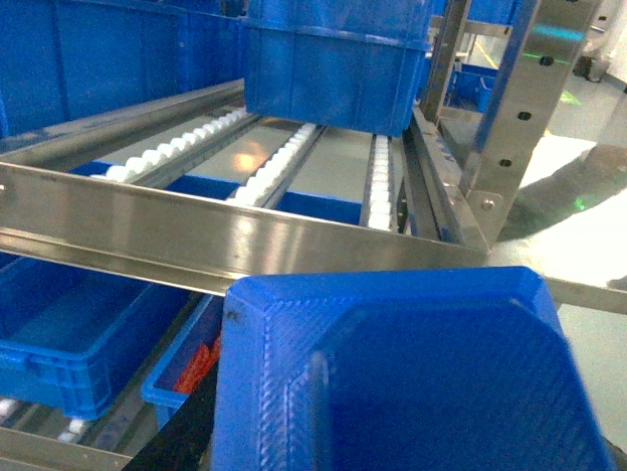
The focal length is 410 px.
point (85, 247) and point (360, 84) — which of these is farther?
point (360, 84)

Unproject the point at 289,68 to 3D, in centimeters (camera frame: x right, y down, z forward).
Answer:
(-4.4, -30.9, 75.9)

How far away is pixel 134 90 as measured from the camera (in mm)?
682

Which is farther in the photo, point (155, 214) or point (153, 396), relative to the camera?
point (153, 396)

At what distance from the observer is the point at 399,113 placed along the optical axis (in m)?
0.754

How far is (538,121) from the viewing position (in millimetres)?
380

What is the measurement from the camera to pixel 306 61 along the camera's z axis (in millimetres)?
747

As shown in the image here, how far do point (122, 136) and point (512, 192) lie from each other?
1.673 ft

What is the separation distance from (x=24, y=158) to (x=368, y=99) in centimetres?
54.6

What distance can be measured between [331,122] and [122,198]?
51.1 cm

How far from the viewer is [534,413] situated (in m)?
0.062

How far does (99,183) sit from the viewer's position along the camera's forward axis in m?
0.355

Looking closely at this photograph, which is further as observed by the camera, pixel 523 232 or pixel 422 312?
pixel 523 232

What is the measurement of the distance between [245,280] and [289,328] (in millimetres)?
18

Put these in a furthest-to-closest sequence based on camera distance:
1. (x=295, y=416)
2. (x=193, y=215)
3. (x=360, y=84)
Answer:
1. (x=360, y=84)
2. (x=193, y=215)
3. (x=295, y=416)

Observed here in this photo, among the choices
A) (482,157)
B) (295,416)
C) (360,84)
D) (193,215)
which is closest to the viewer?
(295,416)

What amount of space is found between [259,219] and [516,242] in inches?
16.44

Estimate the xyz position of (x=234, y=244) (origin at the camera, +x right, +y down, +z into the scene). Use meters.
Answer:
(-0.070, 0.008, 0.364)

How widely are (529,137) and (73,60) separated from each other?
0.553 m

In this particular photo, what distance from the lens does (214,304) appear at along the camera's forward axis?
2.838 ft

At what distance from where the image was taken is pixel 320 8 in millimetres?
708

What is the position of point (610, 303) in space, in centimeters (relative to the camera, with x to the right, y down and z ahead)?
(39.3, 9.0, 52.2)

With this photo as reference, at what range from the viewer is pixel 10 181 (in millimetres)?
373
